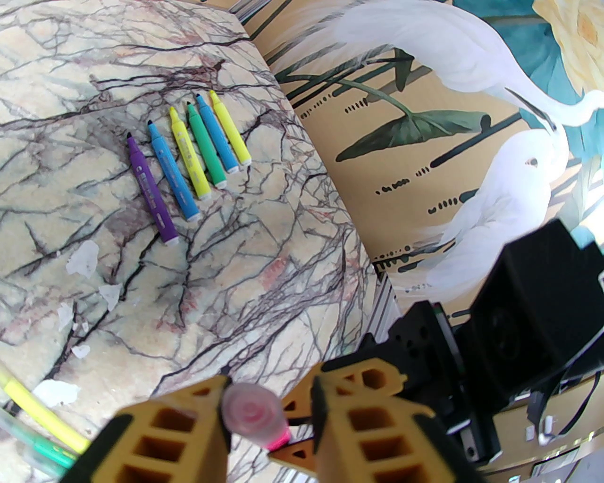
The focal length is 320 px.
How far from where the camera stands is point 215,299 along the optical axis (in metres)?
0.316

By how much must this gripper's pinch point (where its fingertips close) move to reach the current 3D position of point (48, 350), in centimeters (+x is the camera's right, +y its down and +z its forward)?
(-16.0, 4.1, 7.9)

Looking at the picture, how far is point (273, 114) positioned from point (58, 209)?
0.420 metres

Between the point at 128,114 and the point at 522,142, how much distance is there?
0.695m

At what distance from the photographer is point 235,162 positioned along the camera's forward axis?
1.271 ft

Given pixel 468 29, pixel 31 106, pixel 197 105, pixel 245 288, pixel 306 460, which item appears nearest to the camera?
pixel 306 460

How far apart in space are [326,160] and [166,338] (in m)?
0.547

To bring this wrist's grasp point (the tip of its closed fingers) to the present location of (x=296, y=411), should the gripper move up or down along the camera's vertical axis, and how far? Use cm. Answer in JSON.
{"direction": "down", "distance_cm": 3.0}

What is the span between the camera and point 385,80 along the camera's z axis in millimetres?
563

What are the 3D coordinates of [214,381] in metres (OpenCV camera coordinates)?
(-0.017, 0.043, 0.082)

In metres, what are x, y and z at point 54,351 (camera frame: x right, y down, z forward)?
(-0.162, 0.088, 0.175)

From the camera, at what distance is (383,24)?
20.11 inches

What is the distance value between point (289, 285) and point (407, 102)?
0.444 m

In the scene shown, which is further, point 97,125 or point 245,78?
point 245,78

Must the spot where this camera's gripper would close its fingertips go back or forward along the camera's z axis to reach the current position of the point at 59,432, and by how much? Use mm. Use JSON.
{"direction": "forward", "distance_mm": 49}

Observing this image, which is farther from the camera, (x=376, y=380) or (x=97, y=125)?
(x=97, y=125)

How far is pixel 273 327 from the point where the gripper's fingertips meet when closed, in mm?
284

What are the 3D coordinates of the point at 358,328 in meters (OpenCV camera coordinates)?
(0.151, 0.173, 0.529)

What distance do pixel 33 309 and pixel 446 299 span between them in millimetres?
794

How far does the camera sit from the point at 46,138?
21.4cm

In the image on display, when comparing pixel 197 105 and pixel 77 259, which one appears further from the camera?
pixel 197 105

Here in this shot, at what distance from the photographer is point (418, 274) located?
2.265ft

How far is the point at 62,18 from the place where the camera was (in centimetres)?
23.9

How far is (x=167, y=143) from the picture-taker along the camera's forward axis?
0.328m

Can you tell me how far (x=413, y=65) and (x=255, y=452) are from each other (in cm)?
69.6

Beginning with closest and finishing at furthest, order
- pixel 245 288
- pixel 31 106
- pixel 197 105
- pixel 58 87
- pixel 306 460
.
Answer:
pixel 306 460 → pixel 31 106 → pixel 58 87 → pixel 245 288 → pixel 197 105

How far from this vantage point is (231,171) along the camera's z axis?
391 mm
